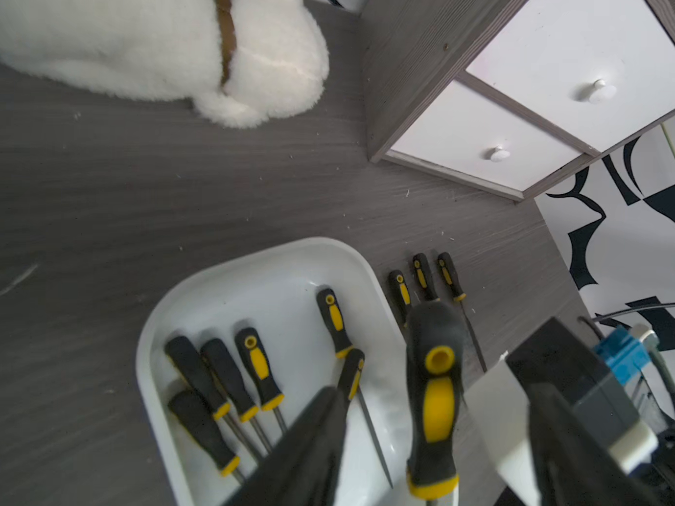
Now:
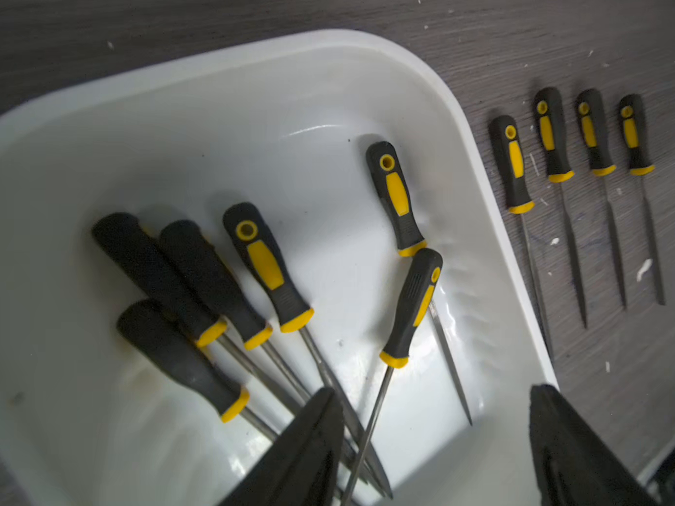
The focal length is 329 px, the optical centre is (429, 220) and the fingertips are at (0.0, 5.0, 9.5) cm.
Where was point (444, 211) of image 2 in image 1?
[363, 325]
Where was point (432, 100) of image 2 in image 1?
[356, 265]
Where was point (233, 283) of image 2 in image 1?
[239, 377]
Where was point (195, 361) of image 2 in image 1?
[211, 429]
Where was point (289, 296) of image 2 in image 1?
[270, 384]
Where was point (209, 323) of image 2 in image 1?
[221, 404]
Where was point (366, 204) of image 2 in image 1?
[317, 326]
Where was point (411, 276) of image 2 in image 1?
[346, 367]
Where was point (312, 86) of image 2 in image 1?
[294, 262]
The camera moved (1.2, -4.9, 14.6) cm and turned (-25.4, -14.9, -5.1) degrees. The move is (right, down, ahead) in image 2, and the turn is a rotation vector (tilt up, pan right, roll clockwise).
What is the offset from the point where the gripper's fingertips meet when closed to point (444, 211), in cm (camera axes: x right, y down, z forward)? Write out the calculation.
In image 1: (363, 325)
Lens distortion: small, but non-square pixels can throw off triangulation
Depth: about 16.7 cm
Right of the camera = (x - centre x) * depth / focal length = (444 - 429) * 16.7 / 329 = 0.8 cm
Down from the camera = (y - centre y) * depth / focal length = (211 - 220) * 16.7 / 329 = -0.5 cm
From the fingertips = (right, down, depth) - fingertips = (0.8, -0.5, 16.7) - (0.0, 5.0, 9.5) = (0.8, -5.5, 7.2) cm
Between the fingers? no
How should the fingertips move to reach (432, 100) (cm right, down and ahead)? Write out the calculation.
In image 1: (356, 265)
Lens distortion: small, but non-square pixels can throw off triangulation
Depth: about 13.3 cm
Right of the camera: about 0.1 cm
Down from the camera: about -4.5 cm
From the fingertips = (right, down, depth) - fingertips = (0.1, -4.5, 13.3) - (0.0, 5.0, 9.5) = (0.1, -9.5, 3.8) cm
Between the fingers? no
